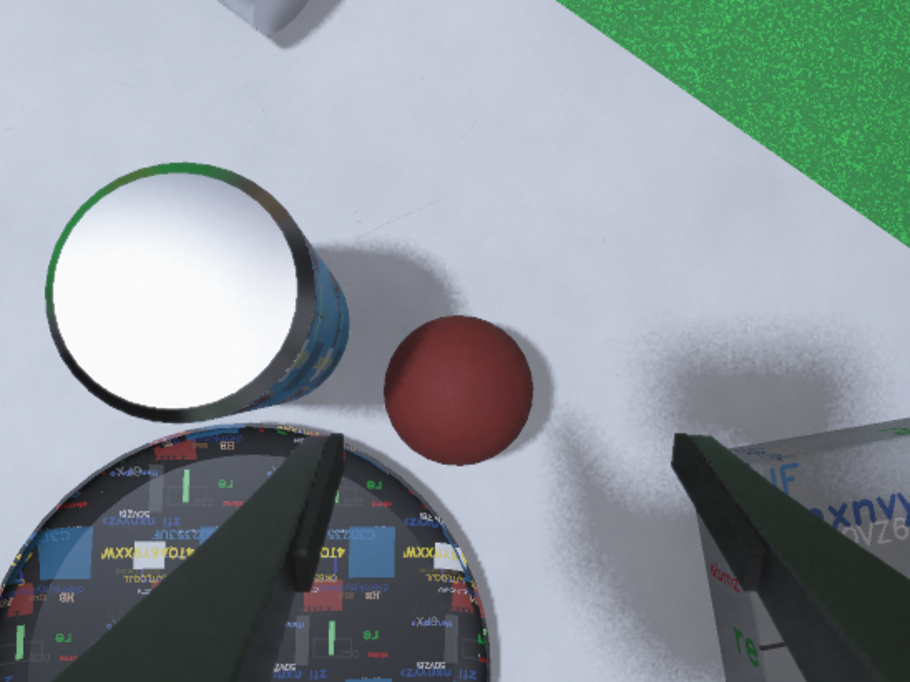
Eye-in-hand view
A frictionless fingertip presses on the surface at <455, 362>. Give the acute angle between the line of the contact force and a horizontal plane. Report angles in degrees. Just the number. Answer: 68
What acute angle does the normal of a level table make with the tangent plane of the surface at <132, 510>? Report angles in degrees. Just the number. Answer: 90
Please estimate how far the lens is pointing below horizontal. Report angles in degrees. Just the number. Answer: 85
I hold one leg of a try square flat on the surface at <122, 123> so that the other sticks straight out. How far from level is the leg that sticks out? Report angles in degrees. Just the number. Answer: 90
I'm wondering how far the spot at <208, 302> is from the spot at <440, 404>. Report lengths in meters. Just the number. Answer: 0.09
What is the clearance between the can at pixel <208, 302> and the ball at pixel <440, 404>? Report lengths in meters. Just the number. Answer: 0.02
